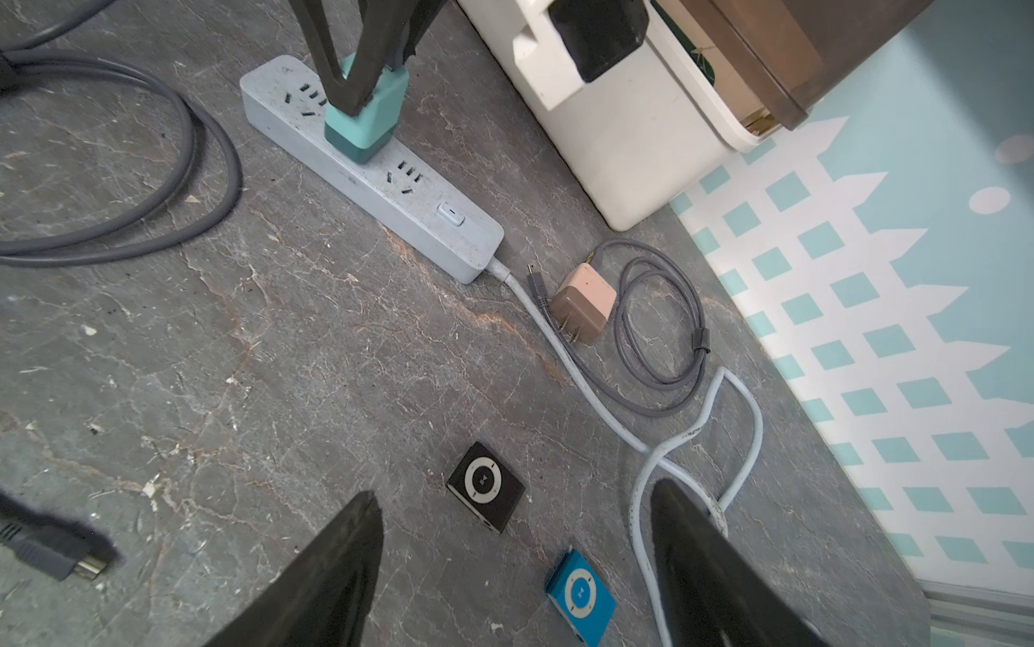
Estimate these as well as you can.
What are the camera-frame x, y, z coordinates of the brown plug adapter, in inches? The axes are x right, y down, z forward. 2.2, -0.3, 10.9
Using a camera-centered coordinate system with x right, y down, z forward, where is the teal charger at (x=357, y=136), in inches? -3.3, -3.6, 7.9
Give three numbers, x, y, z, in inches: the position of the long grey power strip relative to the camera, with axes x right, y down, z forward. -2.8, -3.0, 9.1
